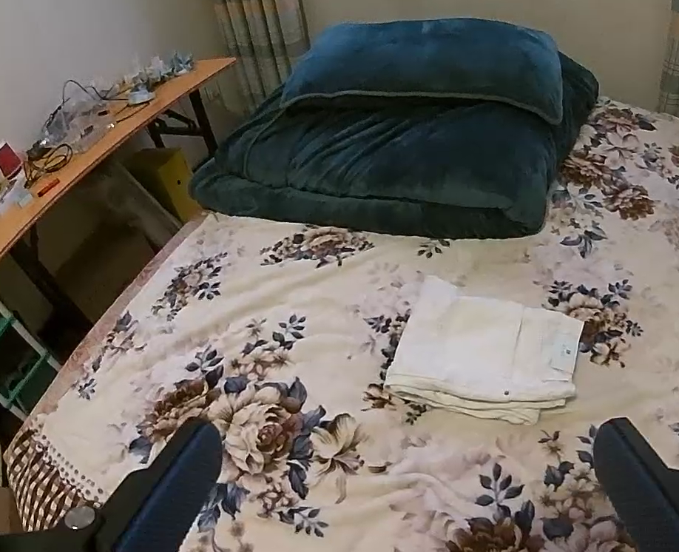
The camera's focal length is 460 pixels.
Input: Taking depth into account, what's the distance between point (50, 44) and the floral bedspread at pixel (661, 245) in m?
Output: Around 2.093 metres.
Input: Give the range difference of the floral bedspread at pixel (661, 245) relative to point (375, 462). Measure in m.
Output: Around 0.138 metres deeper.
Input: Which one is closer up, point (50, 44) or point (564, 141)?
Output: Point (564, 141).
Input: In this picture, how far from the camera is point (424, 230) in m?
Output: 0.910 metres or so.
Input: How far is point (217, 201) from me, looking through this camera in m?
Output: The depth is 1.173 metres.
